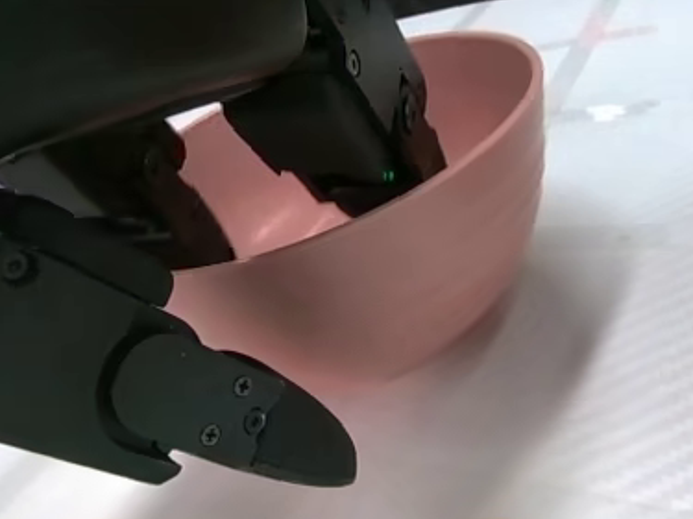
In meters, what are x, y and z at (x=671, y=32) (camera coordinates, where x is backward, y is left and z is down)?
(-0.318, -0.140, -0.098)

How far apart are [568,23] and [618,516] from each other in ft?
0.999

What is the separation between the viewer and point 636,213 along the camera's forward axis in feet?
0.675

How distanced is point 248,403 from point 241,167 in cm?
12.9

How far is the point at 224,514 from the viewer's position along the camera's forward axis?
0.158m

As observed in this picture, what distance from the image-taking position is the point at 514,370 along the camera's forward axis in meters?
0.166

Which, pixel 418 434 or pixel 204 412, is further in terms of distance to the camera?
pixel 418 434

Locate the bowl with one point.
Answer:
[461, 213]

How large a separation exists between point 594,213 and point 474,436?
90 millimetres

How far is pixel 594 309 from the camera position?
0.177 metres

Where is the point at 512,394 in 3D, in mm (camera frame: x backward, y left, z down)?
(-160, -36, 29)

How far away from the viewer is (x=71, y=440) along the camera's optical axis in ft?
0.297

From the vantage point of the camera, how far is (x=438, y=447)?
0.152 metres

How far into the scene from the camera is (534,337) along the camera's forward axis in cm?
17.4

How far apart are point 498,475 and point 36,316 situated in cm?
9.2

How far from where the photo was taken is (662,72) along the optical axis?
0.285m

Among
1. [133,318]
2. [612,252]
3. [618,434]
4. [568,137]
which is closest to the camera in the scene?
[133,318]

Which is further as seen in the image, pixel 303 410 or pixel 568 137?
pixel 568 137
